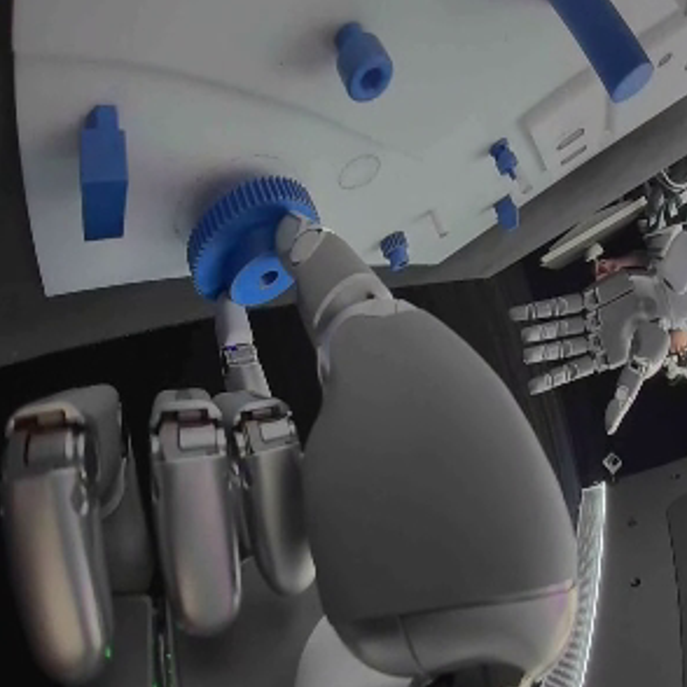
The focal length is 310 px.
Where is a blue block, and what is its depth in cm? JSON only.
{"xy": [101, 139], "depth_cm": 6.4}
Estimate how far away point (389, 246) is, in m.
0.243
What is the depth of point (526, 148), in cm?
18.1
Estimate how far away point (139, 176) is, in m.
0.094
